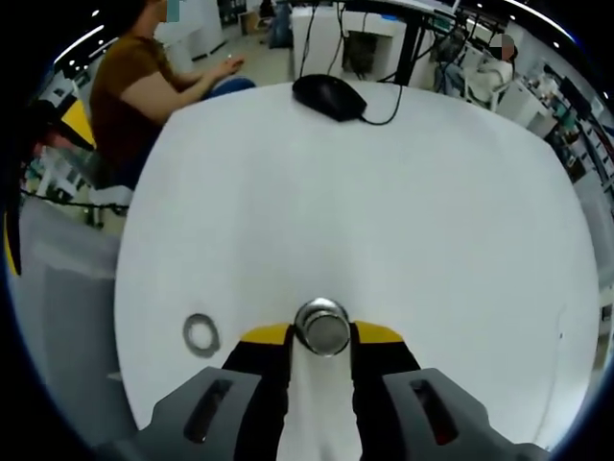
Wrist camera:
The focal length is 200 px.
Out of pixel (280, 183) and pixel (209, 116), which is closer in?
pixel (280, 183)
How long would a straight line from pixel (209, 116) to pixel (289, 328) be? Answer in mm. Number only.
297
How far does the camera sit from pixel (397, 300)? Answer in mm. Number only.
140
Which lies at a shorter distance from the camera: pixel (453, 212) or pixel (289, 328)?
pixel (289, 328)
